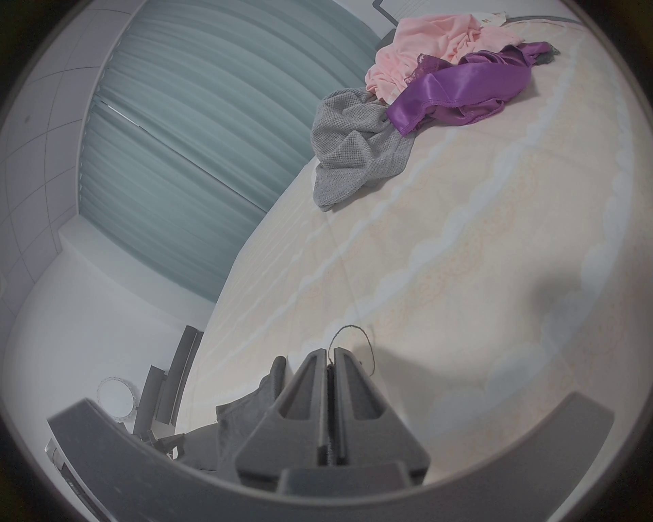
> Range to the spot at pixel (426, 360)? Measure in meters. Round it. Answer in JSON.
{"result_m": 0.07}
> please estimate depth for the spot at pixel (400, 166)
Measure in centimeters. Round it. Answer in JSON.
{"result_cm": 16}
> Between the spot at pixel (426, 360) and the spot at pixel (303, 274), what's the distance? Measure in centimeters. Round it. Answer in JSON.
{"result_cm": 17}
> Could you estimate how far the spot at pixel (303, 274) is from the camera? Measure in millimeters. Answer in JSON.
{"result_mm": 215}
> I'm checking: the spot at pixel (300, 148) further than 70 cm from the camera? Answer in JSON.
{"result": true}
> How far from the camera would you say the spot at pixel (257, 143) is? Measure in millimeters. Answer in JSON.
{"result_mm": 1154}
